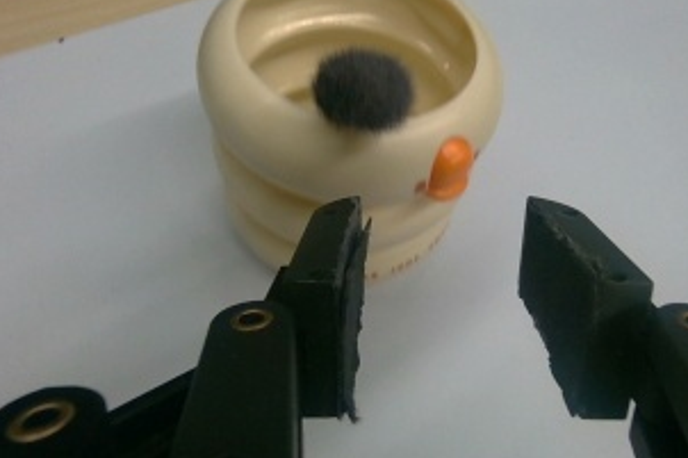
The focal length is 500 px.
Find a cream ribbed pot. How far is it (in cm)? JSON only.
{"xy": [260, 140], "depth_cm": 14.1}
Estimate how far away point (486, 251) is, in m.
0.24
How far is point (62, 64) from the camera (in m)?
0.26
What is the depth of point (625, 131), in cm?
30.3
